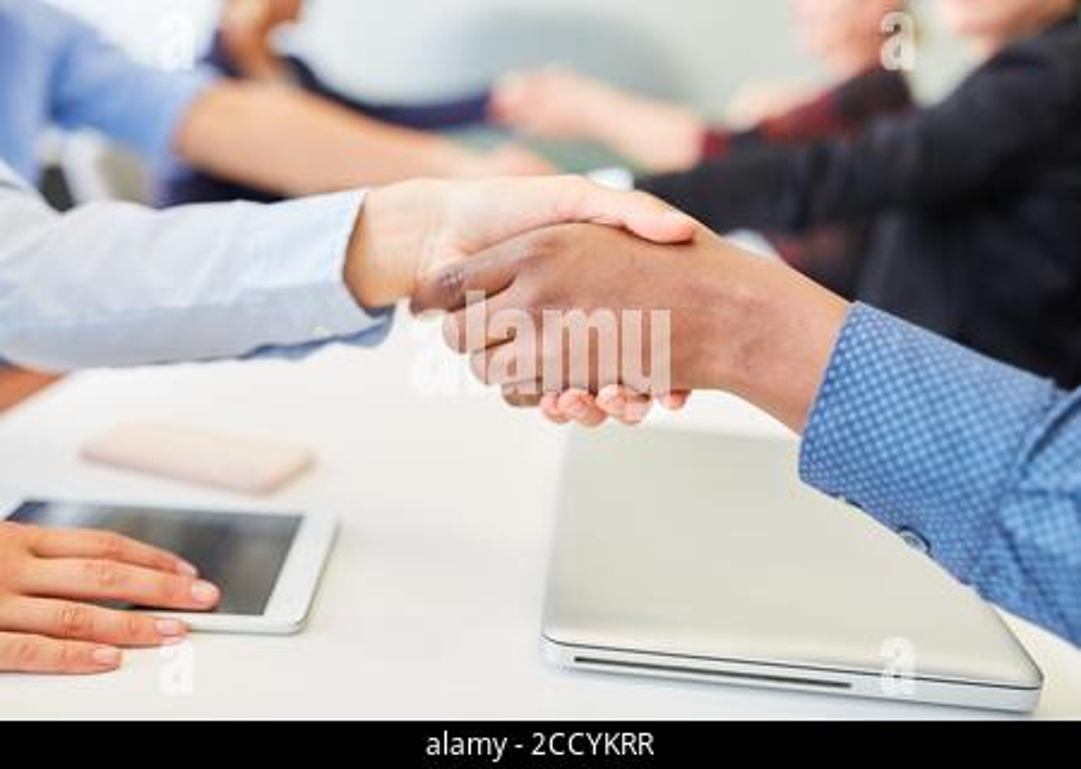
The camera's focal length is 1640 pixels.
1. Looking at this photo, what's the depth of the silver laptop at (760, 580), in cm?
about 79.3 cm
